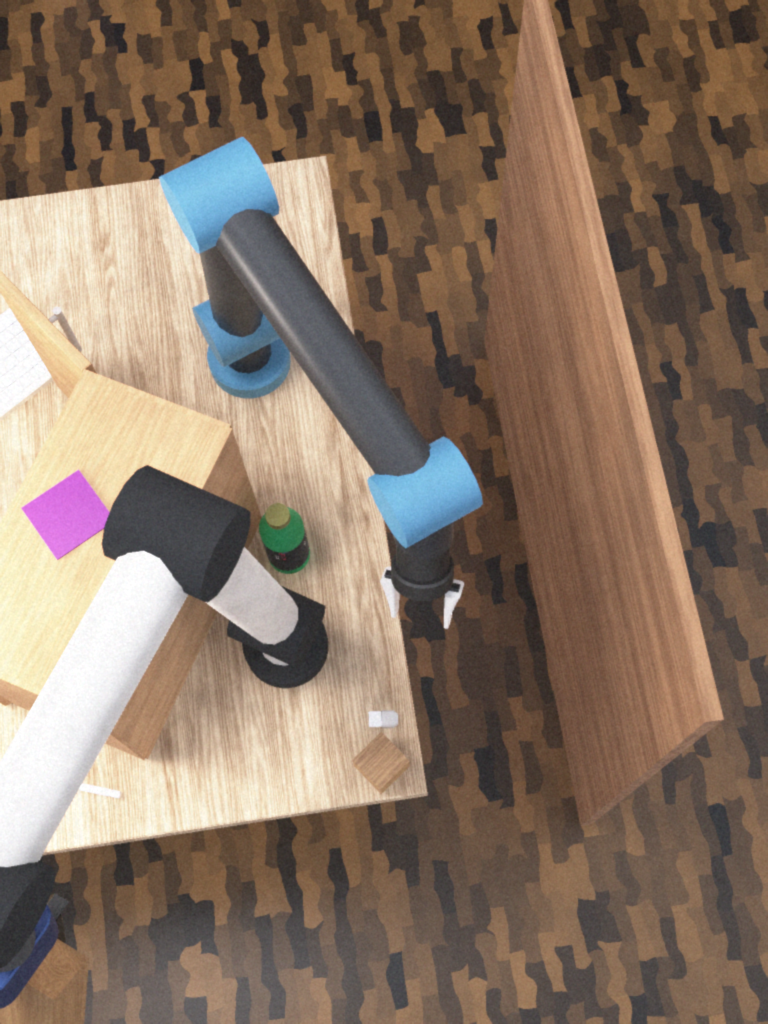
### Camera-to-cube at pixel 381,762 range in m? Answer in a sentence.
Relative to the camera, the cube at pixel 381,762 sits at a depth of 1.53 m.

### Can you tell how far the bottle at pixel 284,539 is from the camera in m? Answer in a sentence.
The bottle at pixel 284,539 sits 1.56 m from the camera.

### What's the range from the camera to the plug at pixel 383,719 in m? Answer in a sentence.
The plug at pixel 383,719 is at a depth of 1.58 m.

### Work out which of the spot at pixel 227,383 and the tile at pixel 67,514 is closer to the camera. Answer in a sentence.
Of the spot at pixel 227,383 and the tile at pixel 67,514, nearest the camera position is the tile at pixel 67,514.

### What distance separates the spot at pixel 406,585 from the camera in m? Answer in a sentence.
The estimated depth of the spot at pixel 406,585 from the camera is 1.42 m.

